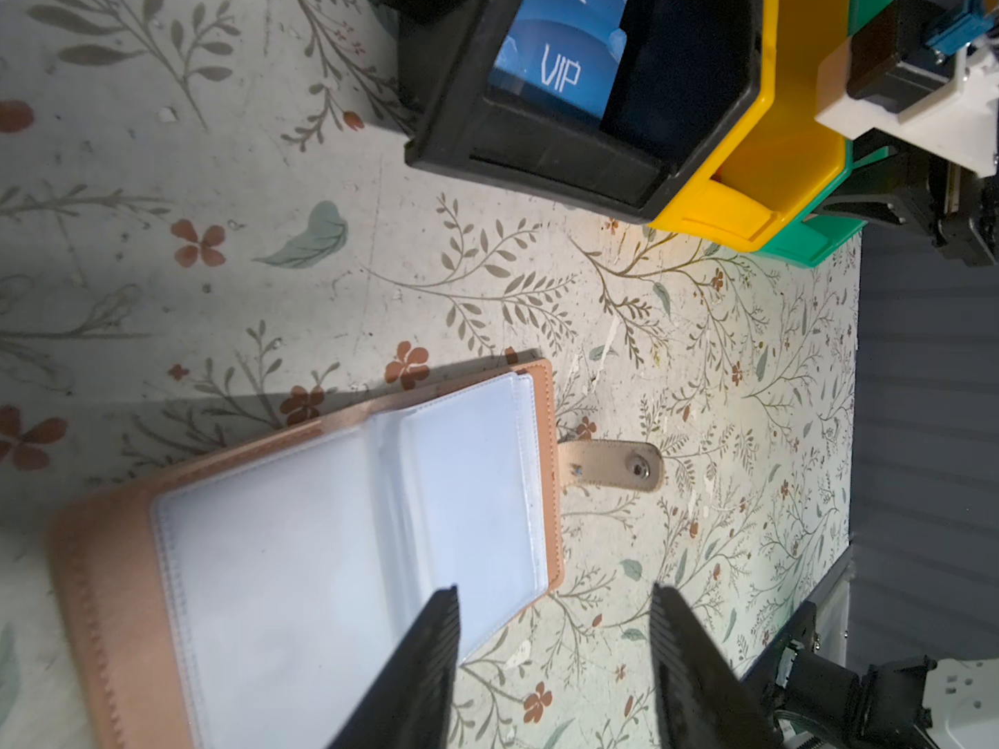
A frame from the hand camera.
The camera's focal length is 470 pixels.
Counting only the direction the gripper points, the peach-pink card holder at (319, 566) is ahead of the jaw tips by 38 mm.
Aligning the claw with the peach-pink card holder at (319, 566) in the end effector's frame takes 72 mm left and 34 mm down.
